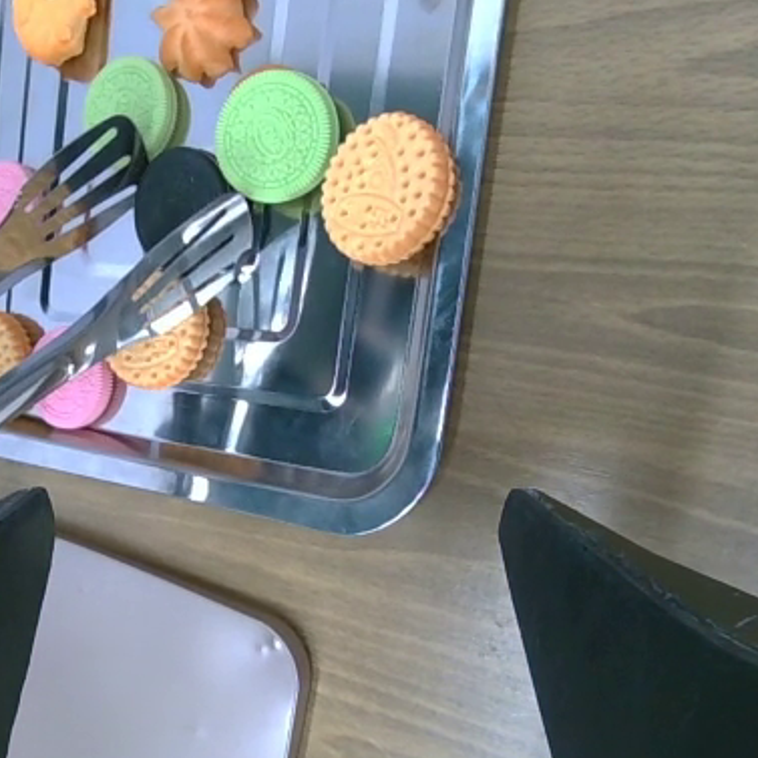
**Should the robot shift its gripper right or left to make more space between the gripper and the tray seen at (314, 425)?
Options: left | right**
left

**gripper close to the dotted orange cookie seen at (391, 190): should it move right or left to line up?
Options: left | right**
right

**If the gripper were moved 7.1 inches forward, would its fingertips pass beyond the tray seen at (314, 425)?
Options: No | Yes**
Yes

